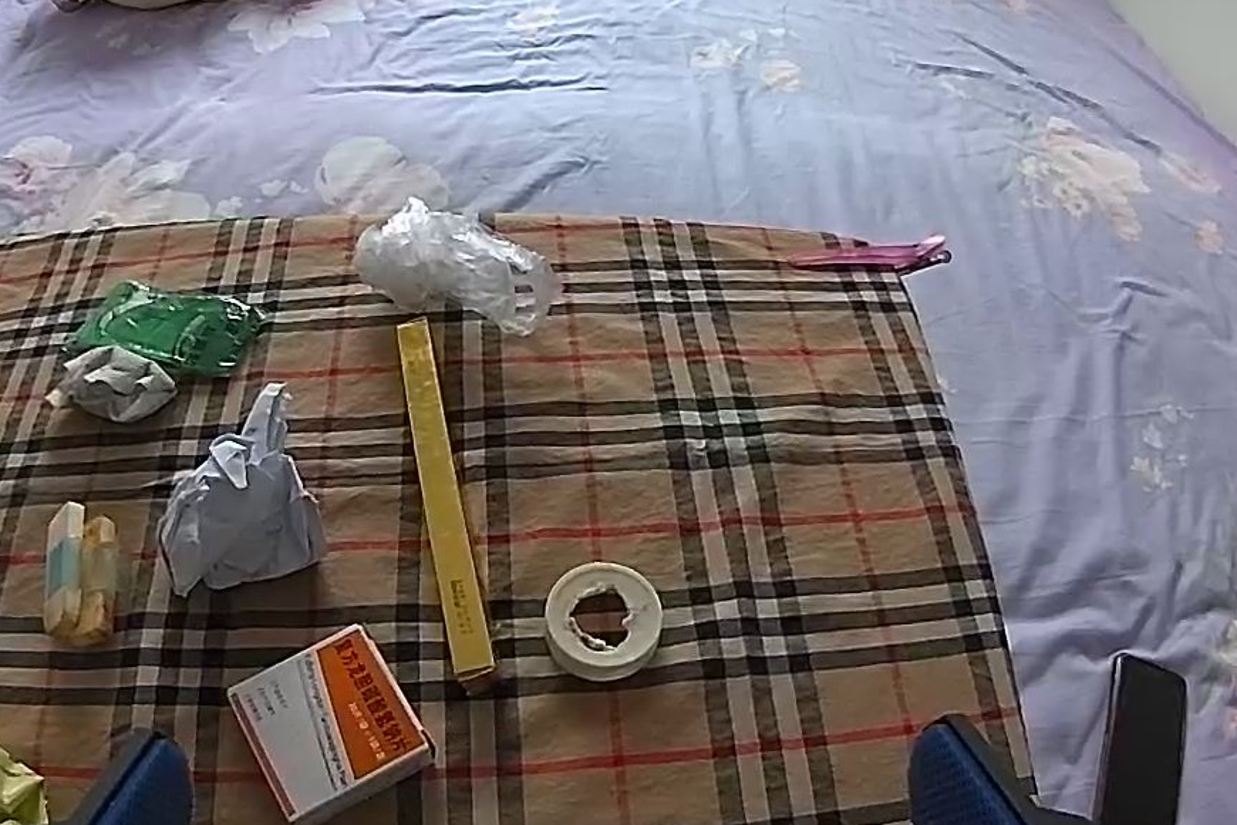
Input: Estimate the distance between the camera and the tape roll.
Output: 28.1 centimeters
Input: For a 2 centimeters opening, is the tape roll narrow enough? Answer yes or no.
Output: no
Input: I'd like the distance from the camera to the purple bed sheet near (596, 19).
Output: 101.7 centimeters
